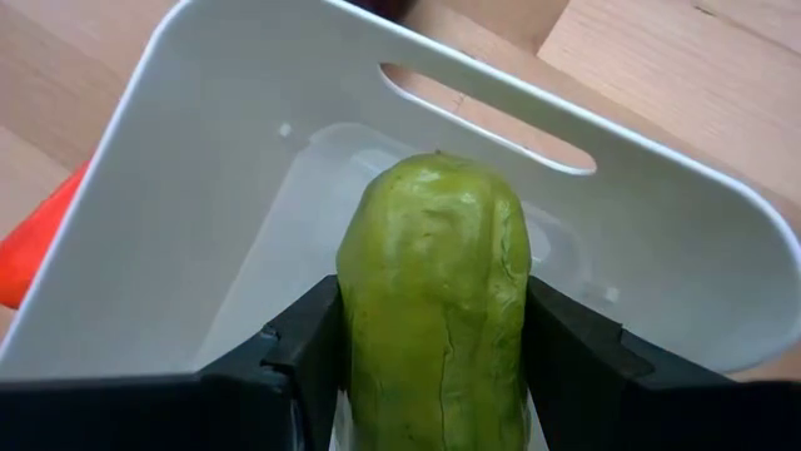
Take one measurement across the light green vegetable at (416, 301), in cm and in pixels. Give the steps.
True span ≈ 3.8 cm
Opposite edges: (343, 301), (525, 301)
Apparent span = 525 − 343 = 182 px
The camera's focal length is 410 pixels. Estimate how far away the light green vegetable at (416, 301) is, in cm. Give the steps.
Distance from the camera = focal length × true span / apparent span = 410 × 3.8 / 182 = 8.6 cm
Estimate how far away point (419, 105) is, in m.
0.156
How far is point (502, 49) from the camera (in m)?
0.159
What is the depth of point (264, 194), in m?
0.162
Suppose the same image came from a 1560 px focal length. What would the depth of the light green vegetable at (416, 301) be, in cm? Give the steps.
Distance from the camera = focal length × true span / apparent span = 1560 × 3.8 / 182 = 32.6 cm
